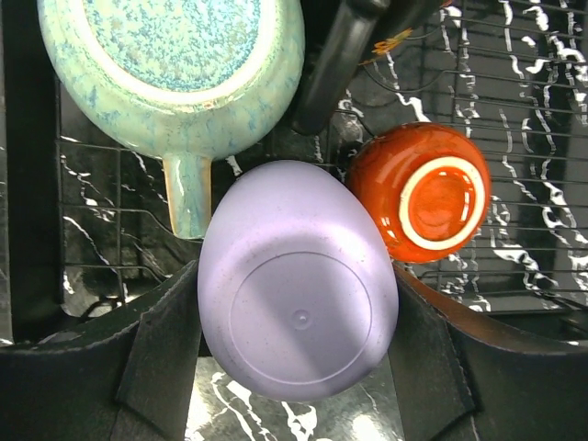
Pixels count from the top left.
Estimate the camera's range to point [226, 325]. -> 9.6 cm
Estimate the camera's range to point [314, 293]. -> 9.5 cm
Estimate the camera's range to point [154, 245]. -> 24.1 cm
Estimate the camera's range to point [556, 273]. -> 31.2 cm
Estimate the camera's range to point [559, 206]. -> 30.3 cm
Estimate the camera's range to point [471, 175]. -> 18.7 cm
